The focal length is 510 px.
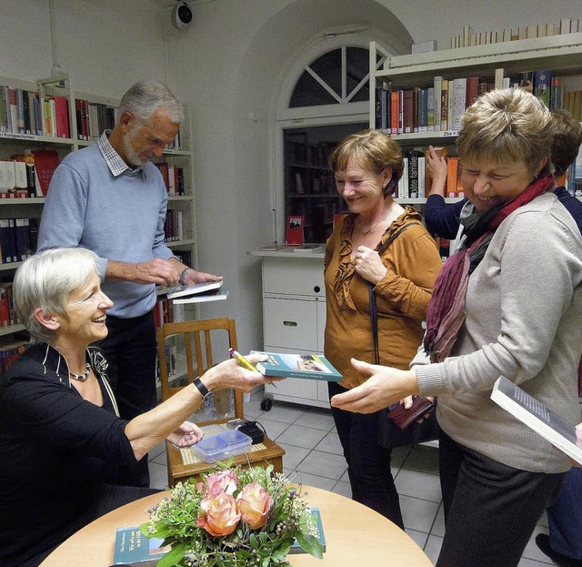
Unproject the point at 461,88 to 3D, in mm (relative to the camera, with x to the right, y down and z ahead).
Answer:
(858, -980, 2549)

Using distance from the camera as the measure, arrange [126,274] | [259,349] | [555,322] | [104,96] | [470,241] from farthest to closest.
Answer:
[259,349], [104,96], [126,274], [470,241], [555,322]

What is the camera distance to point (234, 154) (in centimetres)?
367

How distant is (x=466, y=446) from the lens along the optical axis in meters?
1.17

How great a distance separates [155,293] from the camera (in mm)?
2305

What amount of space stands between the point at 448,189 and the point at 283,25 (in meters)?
1.86

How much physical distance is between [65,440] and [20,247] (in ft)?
5.62

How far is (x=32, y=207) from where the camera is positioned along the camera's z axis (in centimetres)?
291

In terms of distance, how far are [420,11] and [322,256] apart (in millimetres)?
1545

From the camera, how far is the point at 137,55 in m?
3.57

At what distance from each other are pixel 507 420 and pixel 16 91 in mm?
2686

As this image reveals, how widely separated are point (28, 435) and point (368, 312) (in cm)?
105

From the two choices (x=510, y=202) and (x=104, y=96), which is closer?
(x=510, y=202)

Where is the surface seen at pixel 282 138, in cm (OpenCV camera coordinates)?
(-7, -116, 408)

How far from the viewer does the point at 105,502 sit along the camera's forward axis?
1.45 meters

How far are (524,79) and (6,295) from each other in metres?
2.79

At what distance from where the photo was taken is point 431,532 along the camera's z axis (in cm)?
224

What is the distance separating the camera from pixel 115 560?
1.09m

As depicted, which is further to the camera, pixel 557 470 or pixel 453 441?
pixel 453 441

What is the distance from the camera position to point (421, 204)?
2916 mm

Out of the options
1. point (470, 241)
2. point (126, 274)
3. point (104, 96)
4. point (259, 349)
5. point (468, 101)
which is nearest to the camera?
point (470, 241)

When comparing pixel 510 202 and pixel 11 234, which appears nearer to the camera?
pixel 510 202

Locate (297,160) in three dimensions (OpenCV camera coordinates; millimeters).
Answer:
(55, -986, 4066)
